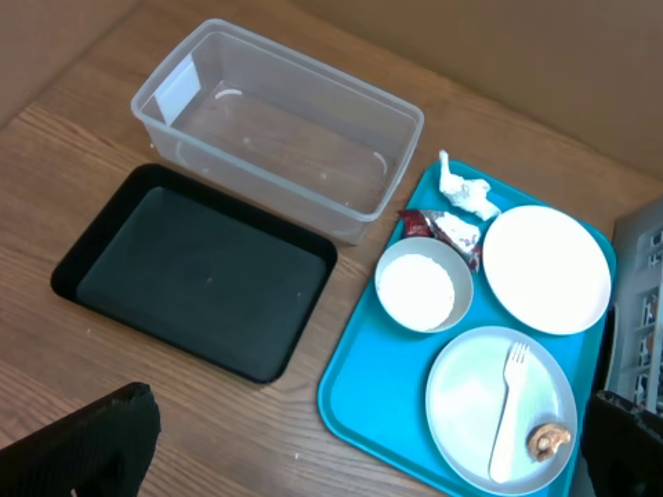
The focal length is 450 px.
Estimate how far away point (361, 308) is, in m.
0.549
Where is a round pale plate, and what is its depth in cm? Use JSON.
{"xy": [467, 384], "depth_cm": 53.5}
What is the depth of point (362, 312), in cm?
55.1
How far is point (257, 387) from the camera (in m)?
0.499
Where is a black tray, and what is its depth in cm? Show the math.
Location: (187, 264)
Endpoints: (92, 222), (307, 317)
Apparent size = √((307 - 92)² + (317 - 222)²) = 235 px
True size ≈ 27.4 cm
Depth = focal length · true size / apparent size = 450 · 27.4 / 235 = 52.5 cm
